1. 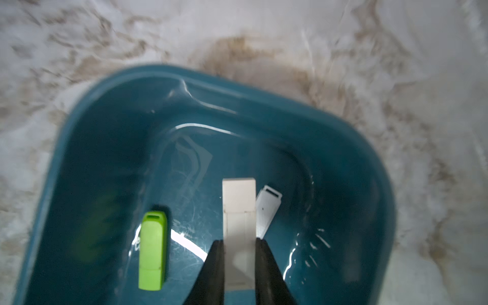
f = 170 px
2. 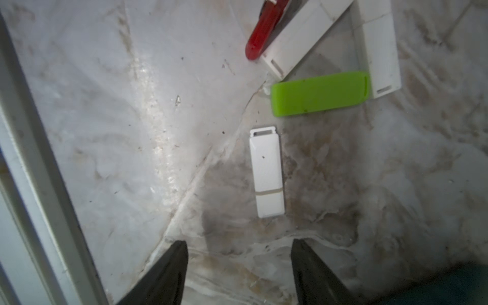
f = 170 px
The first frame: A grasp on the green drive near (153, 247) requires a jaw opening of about 21 mm.
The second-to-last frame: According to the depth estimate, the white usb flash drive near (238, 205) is 88 mm from the camera.
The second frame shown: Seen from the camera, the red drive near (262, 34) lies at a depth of 83 mm.
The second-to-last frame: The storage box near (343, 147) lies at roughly 85 mm from the camera.
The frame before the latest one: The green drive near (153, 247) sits 135 mm from the camera.
